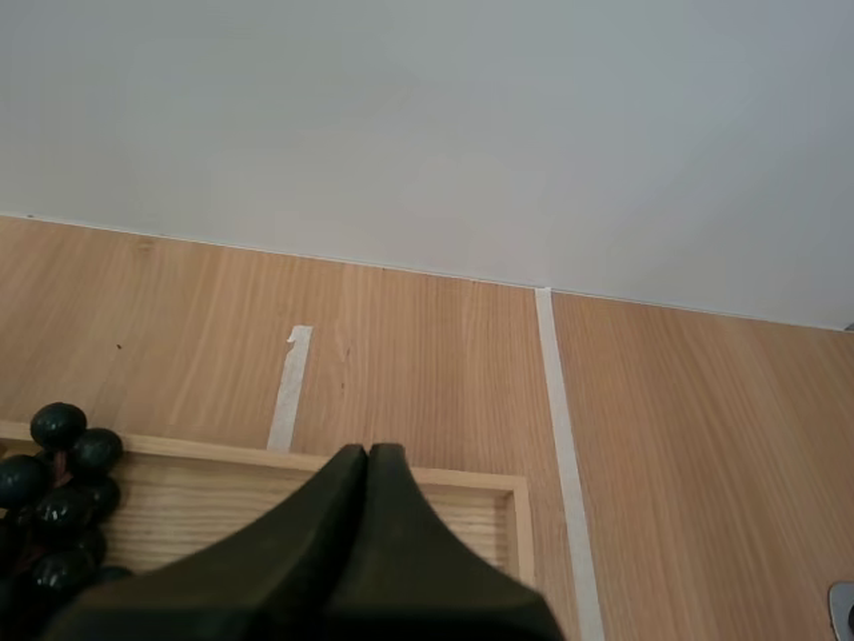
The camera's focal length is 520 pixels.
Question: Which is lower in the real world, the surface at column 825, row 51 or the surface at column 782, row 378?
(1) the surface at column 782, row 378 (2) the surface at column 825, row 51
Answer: 1

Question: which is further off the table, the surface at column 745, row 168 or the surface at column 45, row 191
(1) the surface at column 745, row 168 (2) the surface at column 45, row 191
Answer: 1

